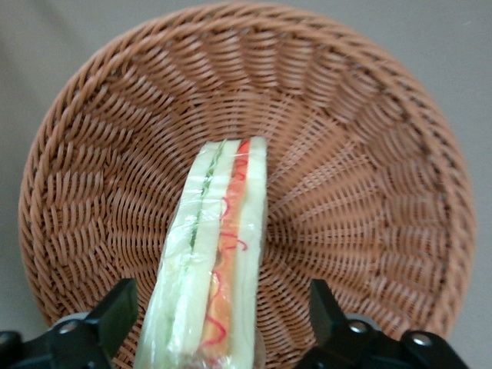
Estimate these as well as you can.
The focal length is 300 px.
[INFO] the round woven wicker basket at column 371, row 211 alignment move from the gripper axis: 10.5 cm to the right and 2.5 cm up.
